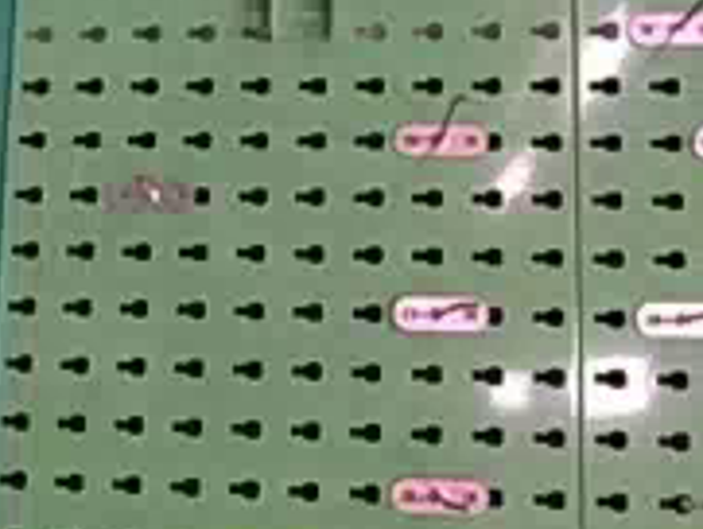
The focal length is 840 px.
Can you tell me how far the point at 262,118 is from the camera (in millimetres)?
742

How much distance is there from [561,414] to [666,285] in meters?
0.137

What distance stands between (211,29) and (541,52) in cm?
29.0

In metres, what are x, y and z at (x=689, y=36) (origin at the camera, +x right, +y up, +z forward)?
(0.284, 0.193, 0.771)

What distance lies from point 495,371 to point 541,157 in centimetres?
18.5

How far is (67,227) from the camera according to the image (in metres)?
0.717

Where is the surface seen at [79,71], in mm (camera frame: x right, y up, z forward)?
(-246, 174, 742)

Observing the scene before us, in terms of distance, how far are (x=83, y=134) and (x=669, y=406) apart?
0.547 metres

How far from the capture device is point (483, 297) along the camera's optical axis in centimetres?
72.0

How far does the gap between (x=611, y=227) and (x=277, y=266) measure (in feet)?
0.920

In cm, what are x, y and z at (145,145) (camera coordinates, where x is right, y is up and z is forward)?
(-18.7, 10.7, 74.8)

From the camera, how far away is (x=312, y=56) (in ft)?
2.467

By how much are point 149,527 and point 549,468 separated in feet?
1.088

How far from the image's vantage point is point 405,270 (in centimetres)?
72.1

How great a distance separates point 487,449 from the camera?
27.39 inches

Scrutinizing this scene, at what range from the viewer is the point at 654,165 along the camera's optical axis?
748mm

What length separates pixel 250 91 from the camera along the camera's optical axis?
75.8 cm

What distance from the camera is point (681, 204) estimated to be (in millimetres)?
750
